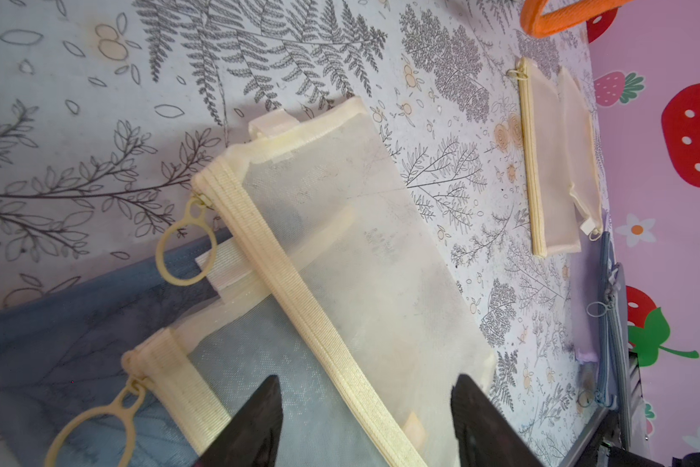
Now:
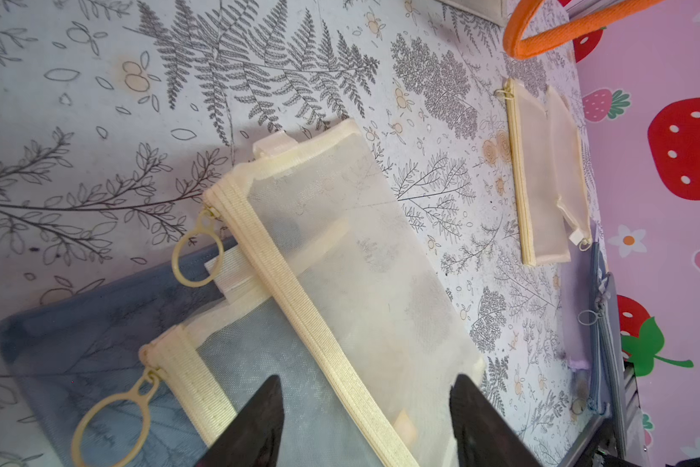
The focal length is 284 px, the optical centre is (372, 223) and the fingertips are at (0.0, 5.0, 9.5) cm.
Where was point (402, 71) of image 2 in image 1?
[411, 47]
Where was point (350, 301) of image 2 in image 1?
[357, 296]
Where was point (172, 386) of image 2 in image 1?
[160, 396]
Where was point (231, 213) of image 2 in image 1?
[224, 201]
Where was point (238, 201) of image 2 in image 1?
[232, 187]
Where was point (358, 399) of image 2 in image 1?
[366, 403]
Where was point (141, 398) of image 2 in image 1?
[124, 411]
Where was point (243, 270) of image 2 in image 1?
[240, 265]
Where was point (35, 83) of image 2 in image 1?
out of view
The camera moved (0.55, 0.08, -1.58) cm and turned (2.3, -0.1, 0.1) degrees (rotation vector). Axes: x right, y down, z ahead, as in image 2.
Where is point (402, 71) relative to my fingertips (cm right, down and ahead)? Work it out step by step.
Same point in image 1: (411, 47)
Lens distortion: small
With the camera's turn undone = (411, 47) rotated by (-2.3, 0.1, -0.1) degrees = (410, 62)
Parallax in y = 62 - 71 = -9 px, too small to triangulate
Depth ≈ 25.4 cm
Right of the camera ≈ 2.7 cm
Down from the camera ≈ -12.7 cm
From the fingertips = (right, down, depth) - fingertips = (2.7, -12.7, 25.4) - (0.0, 5.0, 9.5) = (2.7, -17.7, 15.9) cm
Between the fingers? no
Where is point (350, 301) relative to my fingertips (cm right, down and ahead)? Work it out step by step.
Same point in image 1: (357, 296)
Lens distortion: small
With the camera's turn undone = (357, 296) rotated by (-2.3, 0.1, -0.1) degrees = (357, 308)
Parallax in x = 357 - 350 = 7 px, too small to triangulate
Depth ≈ 18.9 cm
Right of the camera ≈ -1.5 cm
Down from the camera ≈ 4.9 cm
From the fingertips = (right, down, depth) - fingertips = (-1.5, 4.9, 18.9) - (0.0, 5.0, 9.5) = (-1.5, -0.1, 9.4) cm
Between the fingers? no
